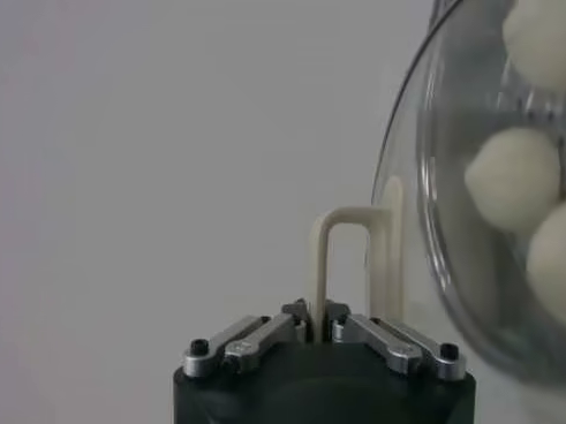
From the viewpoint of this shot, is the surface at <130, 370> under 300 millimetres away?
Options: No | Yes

No

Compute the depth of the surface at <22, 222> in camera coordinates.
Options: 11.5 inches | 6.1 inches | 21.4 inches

21.4 inches

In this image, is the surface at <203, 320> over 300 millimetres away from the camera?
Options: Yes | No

Yes

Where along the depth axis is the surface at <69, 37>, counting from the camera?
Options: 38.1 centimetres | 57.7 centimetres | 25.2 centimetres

57.7 centimetres

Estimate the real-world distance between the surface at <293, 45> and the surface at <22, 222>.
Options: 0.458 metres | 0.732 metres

0.458 metres

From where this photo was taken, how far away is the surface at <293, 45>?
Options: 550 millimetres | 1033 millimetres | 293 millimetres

550 millimetres

